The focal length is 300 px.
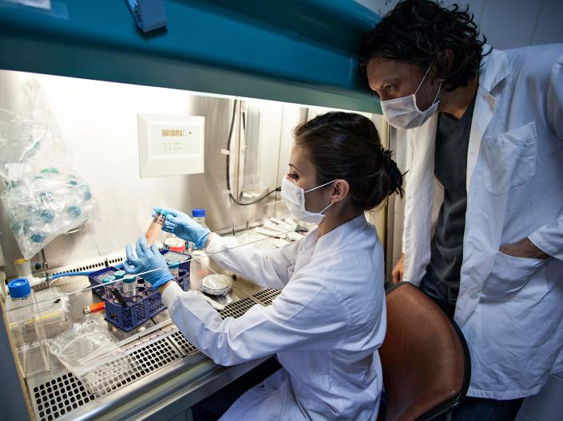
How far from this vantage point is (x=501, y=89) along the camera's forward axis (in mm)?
1016

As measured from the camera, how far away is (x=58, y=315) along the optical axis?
95 cm

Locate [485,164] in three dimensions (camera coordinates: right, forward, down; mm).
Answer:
(717, 1041, -162)

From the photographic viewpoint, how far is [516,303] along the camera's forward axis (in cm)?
106

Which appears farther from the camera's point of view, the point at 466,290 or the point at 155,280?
the point at 466,290

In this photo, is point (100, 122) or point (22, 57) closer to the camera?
point (22, 57)

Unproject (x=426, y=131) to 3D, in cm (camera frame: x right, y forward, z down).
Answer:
(61, 125, -33)

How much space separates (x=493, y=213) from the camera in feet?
3.38

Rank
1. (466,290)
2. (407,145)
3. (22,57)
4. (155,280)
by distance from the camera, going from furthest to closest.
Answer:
(407,145) > (466,290) > (155,280) > (22,57)

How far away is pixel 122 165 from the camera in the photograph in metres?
1.24

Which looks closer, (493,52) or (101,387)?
(101,387)

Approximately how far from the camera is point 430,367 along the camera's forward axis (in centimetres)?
92

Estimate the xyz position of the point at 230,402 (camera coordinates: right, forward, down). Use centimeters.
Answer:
(-19, 112, 72)

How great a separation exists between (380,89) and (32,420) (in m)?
1.22

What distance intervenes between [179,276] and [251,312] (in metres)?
0.41

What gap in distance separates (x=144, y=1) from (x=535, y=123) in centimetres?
116

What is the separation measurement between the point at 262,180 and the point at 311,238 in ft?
2.30

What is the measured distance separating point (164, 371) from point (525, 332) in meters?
1.22

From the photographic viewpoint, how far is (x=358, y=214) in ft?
3.30

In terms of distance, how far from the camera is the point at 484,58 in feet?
3.43

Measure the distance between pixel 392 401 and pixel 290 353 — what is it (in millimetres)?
406

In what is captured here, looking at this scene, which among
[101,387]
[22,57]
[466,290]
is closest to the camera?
[22,57]

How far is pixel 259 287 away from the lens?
1.27m
